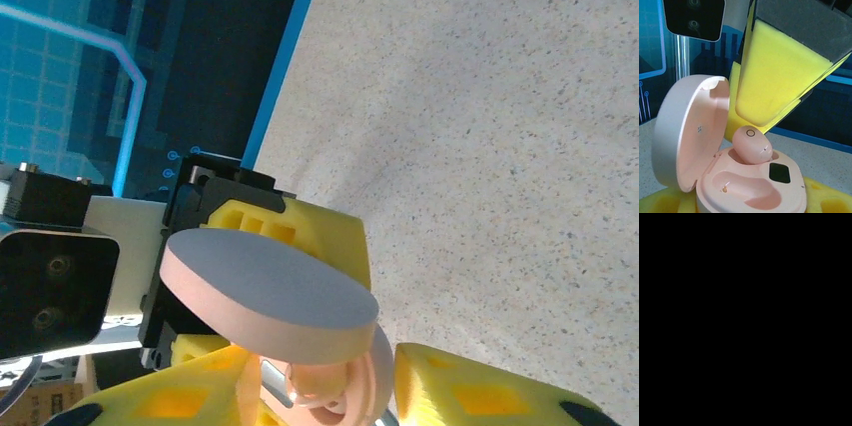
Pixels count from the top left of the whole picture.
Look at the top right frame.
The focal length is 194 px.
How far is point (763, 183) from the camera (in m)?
0.07
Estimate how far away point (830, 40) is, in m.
0.08
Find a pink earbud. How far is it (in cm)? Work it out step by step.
Position in the image: (751, 144)
Endpoints: (739, 128), (764, 162)
Span in the image = √((764 - 739)² + (162 - 128)²) = 42 px
Actual span ≈ 1.9 cm
Depth = focal length × actual span / span in the image = 194 × 1.9 / 42 = 8.8 cm
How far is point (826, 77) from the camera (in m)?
0.60
